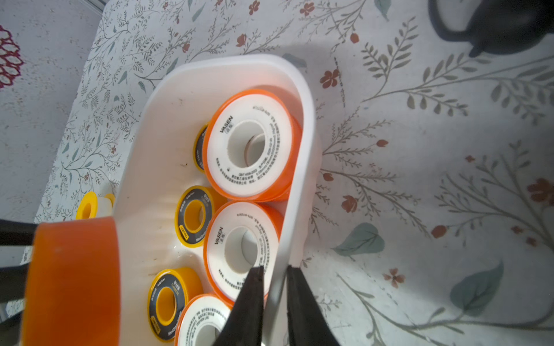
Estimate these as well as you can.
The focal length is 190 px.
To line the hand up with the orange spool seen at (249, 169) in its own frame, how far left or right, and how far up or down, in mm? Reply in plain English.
The in-plane displacement from the gripper axis to the orange spool seen at (249, 169) amounts to 18 mm to the left and 30 mm up.

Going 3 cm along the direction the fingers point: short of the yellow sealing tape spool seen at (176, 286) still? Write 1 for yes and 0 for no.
1

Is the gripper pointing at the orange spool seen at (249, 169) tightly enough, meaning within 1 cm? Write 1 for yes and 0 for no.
0

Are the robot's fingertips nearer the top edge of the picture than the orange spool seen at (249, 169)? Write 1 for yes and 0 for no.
0.

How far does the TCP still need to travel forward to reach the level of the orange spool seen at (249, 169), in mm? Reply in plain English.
The remaining forward travel before the fingers are even with the orange spool seen at (249, 169) is 52 mm.

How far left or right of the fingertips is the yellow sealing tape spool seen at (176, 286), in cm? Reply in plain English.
For the fingers to line up with the yellow sealing tape spool seen at (176, 286), the hand should shift 9.2 cm to the left.

